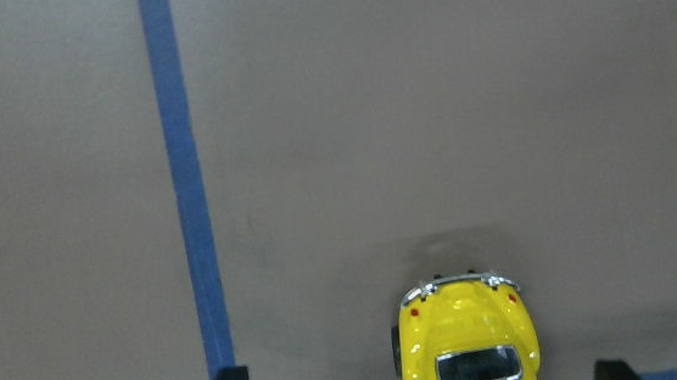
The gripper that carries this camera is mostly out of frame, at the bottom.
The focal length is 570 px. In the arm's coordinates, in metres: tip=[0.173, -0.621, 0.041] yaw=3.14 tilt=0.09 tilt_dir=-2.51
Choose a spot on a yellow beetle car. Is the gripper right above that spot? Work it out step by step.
Yellow beetle car: at (464, 335)
Spot straight below the gripper: (406, 342)
Offset right in the image ~ 0.018 m
Offset up in the image ~ 0.003 m
Image right, in the arm's axes = (cos(yaw), sin(yaw)) = (cos(3.14), sin(3.14)) = (-1.000, 0.002)
Image up, in the arm's axes = (-sin(yaw), cos(yaw)) = (-0.002, -1.000)
Move = offset right * image right + offset up * image up = 0.018 * (-1.000, 0.002) + 0.003 * (-0.002, -1.000) = (-0.018, -0.003) m
Goal = tip + move = (0.173, -0.621) + (-0.018, -0.003) = (0.155, -0.624) m
Distance to move = sqrt((-0.018)**2 + (-0.003)**2) = 0.018 m
Lined up (within 0.02 m)? 0.018 < 0.02, so yes
